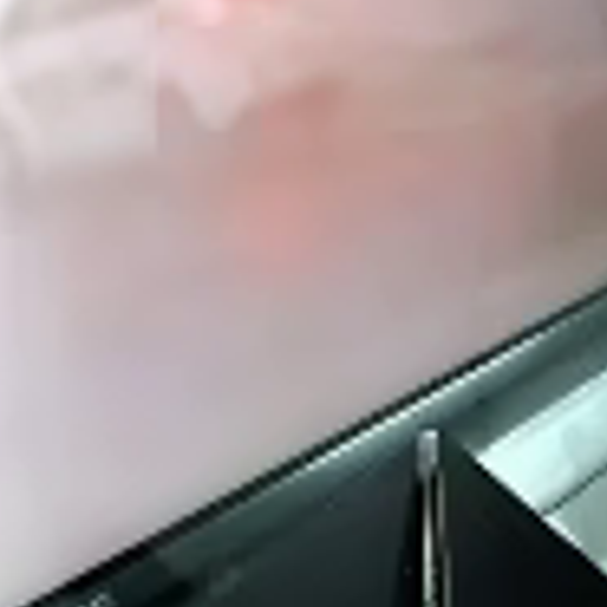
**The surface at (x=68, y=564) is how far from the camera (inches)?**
18.4 inches

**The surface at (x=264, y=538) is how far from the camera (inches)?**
20.8 inches

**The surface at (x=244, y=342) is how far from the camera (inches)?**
21.0 inches

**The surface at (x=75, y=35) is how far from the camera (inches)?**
18.8 inches

